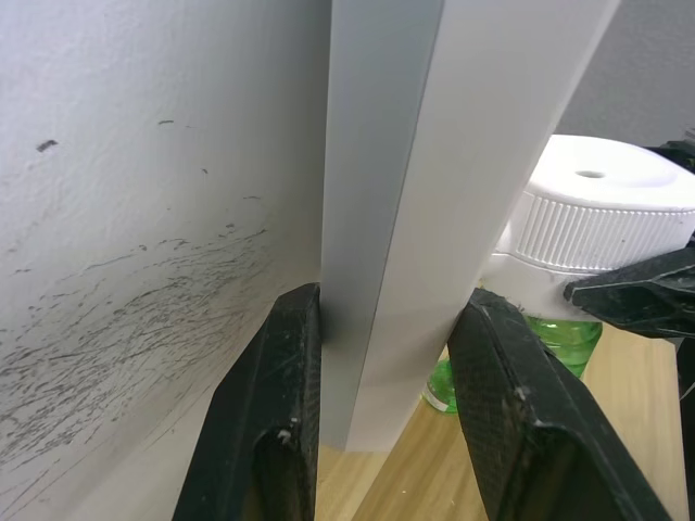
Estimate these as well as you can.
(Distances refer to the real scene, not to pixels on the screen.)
<question>How far from pixel (297,309) is pixel (506,178)? Use a full sentence.</question>
<answer>The direct distance between pixel (506,178) and pixel (297,309) works out to 0.043 meters.</answer>
<question>How far from pixel (539,241) is pixel (476,197)? Use a full sentence.</question>
<answer>The direct distance between pixel (476,197) and pixel (539,241) works out to 0.052 meters.</answer>
<question>How far from pixel (249,392) is pixel (20,462)? Use a full sentence.</question>
<answer>The direct distance between pixel (20,462) and pixel (249,392) works out to 0.075 meters.</answer>
<question>Depth reading at pixel (539,241)? Use a full sentence.</question>
<answer>The distance between the camera and pixel (539,241) comes out to 0.107 meters.</answer>
<question>In this picture, how far from the camera is pixel (249,392)? Tell me briefly.</question>
<answer>Measured from the camera, pixel (249,392) is 0.064 meters away.</answer>
<question>distance from camera to pixel (25,390)? Use a full sentence.</question>
<answer>The distance between the camera and pixel (25,390) comes out to 0.089 meters.</answer>
